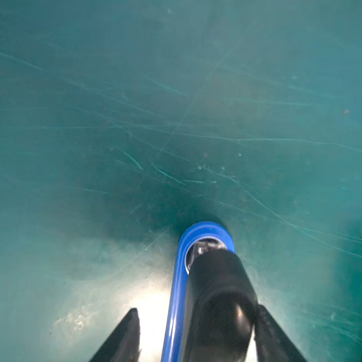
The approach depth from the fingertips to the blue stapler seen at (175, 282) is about 0.030 m.
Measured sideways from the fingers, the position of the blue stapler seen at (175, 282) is 0.013 m to the left.
